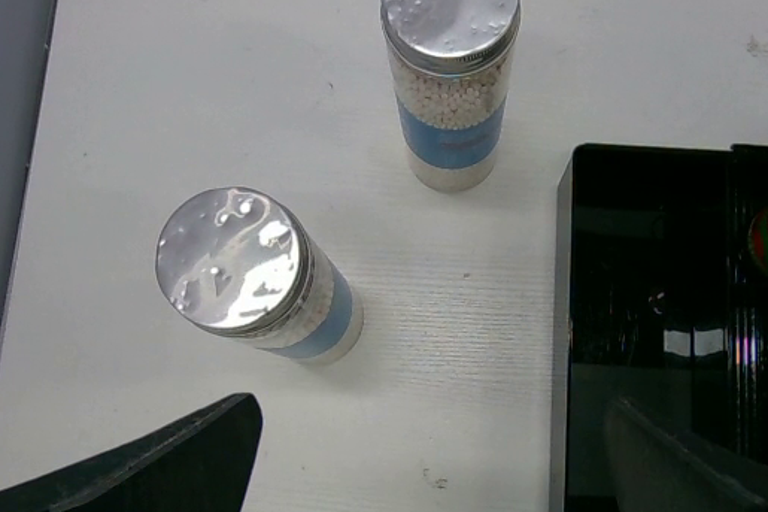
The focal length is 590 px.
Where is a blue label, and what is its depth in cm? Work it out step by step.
Position in the image: (440, 148)
Edge pixels: (404, 135), (498, 135)
Size in the image = 498 − 404 = 94 px
Actual size ≈ 5.1 cm
Distance = focal length × actual size / size in the image = 590 × 5.1 / 94 = 32.0 cm
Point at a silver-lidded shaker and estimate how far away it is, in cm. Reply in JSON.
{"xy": [451, 24], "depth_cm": 23.2}
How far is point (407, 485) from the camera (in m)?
0.354
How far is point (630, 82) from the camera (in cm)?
38.6
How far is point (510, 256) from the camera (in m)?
0.372
